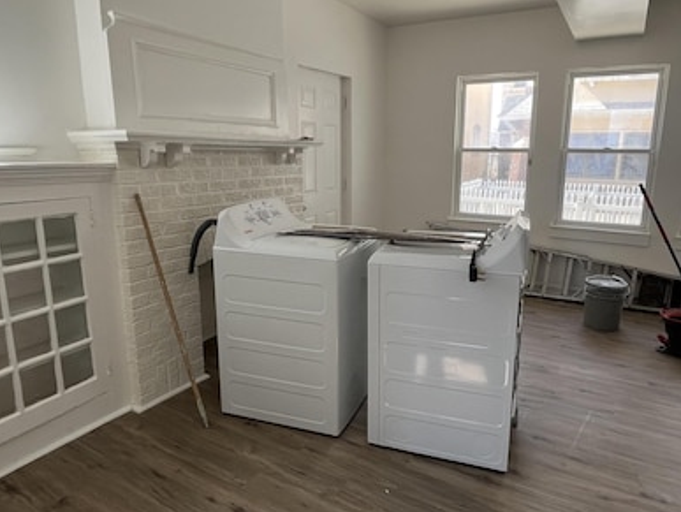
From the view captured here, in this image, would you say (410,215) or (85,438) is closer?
(85,438)

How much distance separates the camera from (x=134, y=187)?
251 centimetres

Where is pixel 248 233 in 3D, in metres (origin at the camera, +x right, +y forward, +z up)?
(-0.47, 2.45, 0.13)

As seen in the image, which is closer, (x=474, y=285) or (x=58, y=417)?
(x=474, y=285)

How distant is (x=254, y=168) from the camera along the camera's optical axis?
328 cm

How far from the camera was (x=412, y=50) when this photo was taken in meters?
4.83

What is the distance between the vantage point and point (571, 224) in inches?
172

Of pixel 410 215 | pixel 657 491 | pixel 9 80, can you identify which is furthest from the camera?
pixel 410 215

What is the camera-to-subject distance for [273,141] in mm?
3191

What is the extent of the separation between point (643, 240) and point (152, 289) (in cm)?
416

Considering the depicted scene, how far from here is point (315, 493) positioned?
1.98 meters

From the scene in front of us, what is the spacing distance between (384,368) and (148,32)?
2.16m

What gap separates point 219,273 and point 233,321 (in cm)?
26

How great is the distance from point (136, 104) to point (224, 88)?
0.65 meters

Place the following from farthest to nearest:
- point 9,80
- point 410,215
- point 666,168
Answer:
point 410,215 → point 666,168 → point 9,80

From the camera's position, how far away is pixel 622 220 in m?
4.13

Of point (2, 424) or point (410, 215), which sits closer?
point (2, 424)

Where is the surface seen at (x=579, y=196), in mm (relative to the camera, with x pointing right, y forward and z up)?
(2415, 4306, 610)

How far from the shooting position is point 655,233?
13.0 ft

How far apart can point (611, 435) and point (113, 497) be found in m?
2.37

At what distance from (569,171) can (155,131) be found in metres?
3.75

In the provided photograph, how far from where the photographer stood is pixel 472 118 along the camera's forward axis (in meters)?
4.74

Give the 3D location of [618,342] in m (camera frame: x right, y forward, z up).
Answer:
(2.18, 3.37, -0.66)
